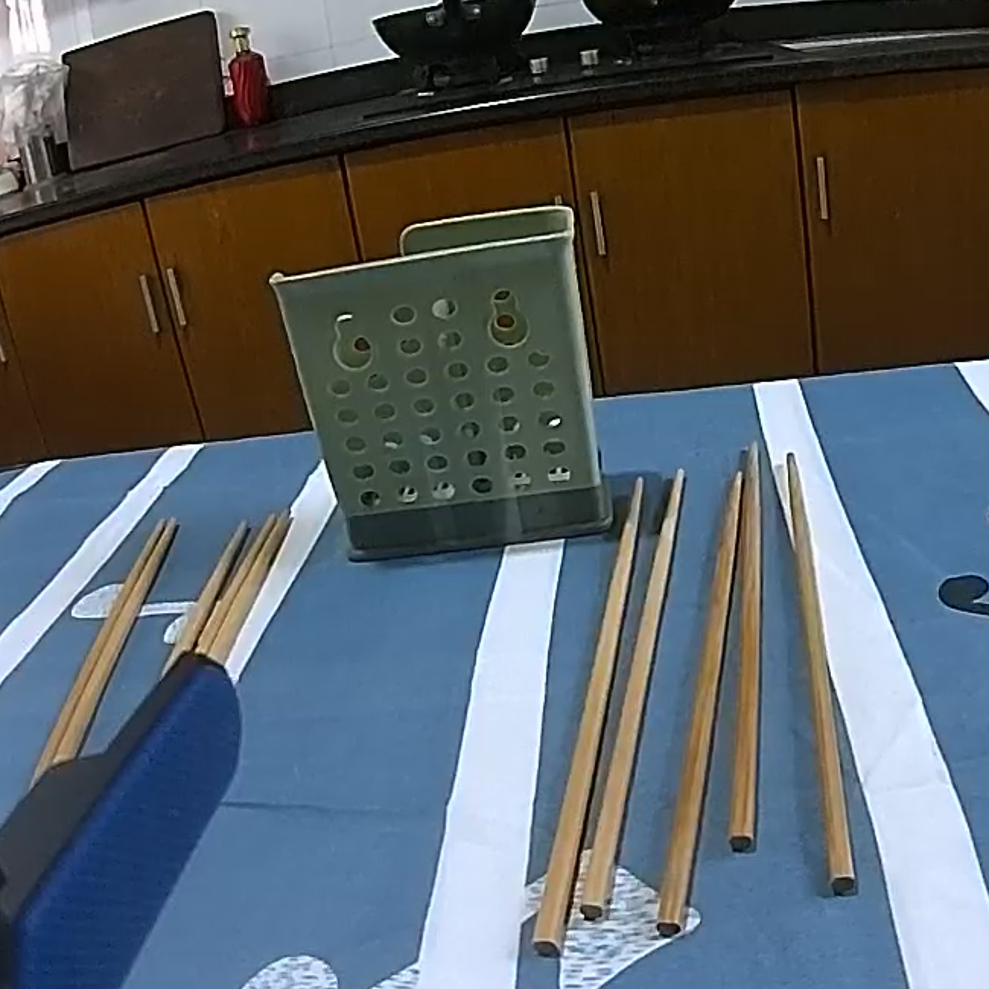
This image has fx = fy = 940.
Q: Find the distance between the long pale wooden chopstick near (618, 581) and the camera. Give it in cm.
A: 39.0
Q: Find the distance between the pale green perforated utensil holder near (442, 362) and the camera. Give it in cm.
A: 40.4
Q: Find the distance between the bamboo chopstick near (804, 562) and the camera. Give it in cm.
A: 38.8
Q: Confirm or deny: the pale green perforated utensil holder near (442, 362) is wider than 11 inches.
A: no
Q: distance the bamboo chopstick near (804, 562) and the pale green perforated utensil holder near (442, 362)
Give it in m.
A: 0.178
